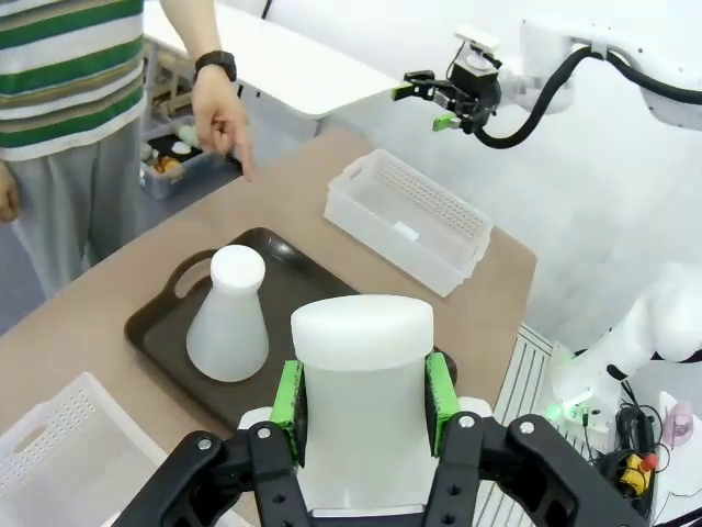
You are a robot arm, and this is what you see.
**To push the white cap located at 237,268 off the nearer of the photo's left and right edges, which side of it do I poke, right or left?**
right

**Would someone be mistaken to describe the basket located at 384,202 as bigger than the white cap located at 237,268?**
no

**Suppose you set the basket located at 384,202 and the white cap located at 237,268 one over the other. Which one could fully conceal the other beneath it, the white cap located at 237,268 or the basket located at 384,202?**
the basket

